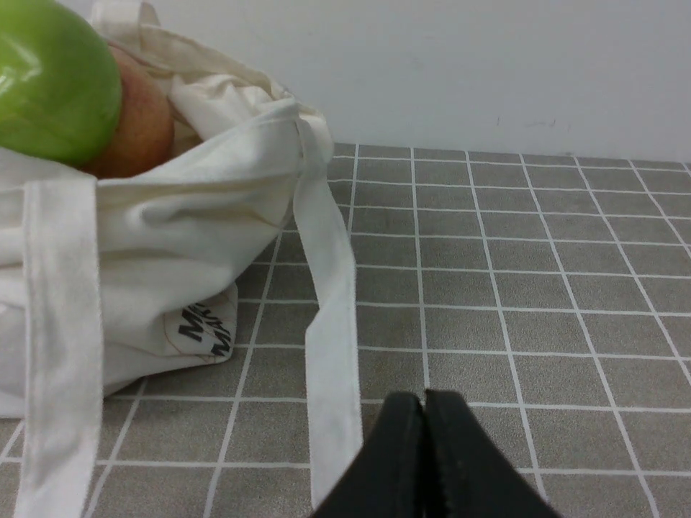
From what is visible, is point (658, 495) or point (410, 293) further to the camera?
point (410, 293)

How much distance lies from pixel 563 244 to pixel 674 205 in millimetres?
130

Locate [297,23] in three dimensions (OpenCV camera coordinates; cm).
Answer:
(-3.6, -18.1, 50.8)

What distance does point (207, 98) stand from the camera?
318mm

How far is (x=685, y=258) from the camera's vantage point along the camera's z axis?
45.1 cm

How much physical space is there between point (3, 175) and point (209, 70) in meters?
0.122

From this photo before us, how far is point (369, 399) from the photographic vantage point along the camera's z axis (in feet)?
1.073

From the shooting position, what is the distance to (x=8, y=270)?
0.261m

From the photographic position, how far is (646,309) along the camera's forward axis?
400 millimetres

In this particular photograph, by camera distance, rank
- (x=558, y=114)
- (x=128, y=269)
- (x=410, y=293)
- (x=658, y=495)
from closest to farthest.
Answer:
(x=658, y=495), (x=128, y=269), (x=410, y=293), (x=558, y=114)

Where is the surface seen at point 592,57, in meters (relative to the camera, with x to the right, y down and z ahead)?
(0.199, -0.163, 0.518)

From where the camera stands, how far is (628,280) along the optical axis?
1.396 ft

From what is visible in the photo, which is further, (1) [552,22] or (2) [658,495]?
(1) [552,22]

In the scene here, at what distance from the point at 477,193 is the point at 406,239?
0.308ft

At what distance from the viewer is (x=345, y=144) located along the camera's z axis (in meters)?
0.565

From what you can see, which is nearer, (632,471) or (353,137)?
(632,471)

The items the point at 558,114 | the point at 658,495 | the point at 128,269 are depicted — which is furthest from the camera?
the point at 558,114

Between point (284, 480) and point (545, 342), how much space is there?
17.3 centimetres

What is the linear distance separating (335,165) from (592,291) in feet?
0.747

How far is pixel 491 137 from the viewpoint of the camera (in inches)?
22.33

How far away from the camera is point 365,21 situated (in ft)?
1.661

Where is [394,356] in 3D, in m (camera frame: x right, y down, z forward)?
(0.027, 0.054, 0.356)

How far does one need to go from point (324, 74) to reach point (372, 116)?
54 mm
